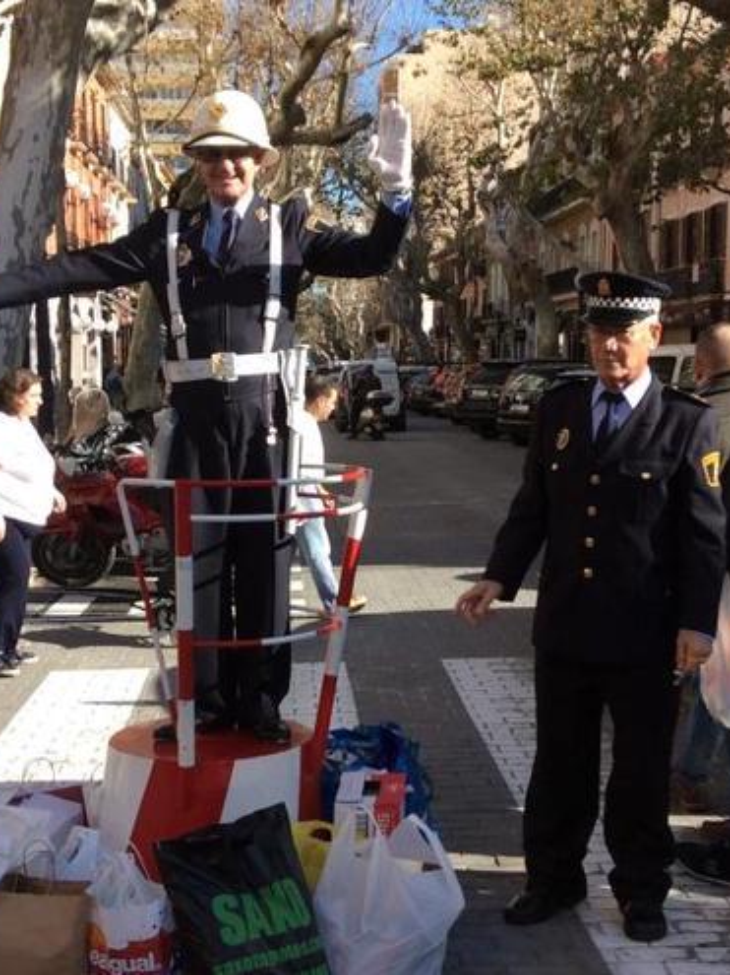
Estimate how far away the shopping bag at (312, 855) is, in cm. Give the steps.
Edge pixels: (308, 820), (313, 891)
True size ≈ 18.9 cm
Apparent size = √((313 − 308)² + (891 − 820)²) = 71 px
Focal length ≈ 1430 px
Depth = focal length × true size ÷ apparent size = 1430 × 18.9 ÷ 71 = 380.7 cm
